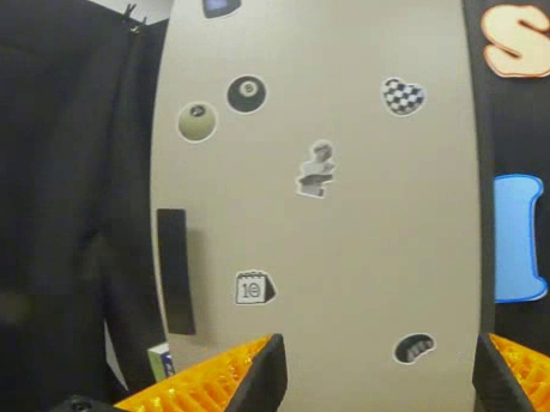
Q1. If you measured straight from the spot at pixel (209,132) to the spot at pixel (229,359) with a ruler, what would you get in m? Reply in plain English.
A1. 0.313 meters

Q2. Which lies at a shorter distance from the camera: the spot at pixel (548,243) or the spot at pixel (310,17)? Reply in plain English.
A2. The spot at pixel (310,17) sits closer.

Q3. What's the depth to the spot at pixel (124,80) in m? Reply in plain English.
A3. I'd estimate 1.056 meters.

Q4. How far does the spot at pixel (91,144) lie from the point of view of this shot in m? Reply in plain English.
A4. 0.999 meters from the camera.

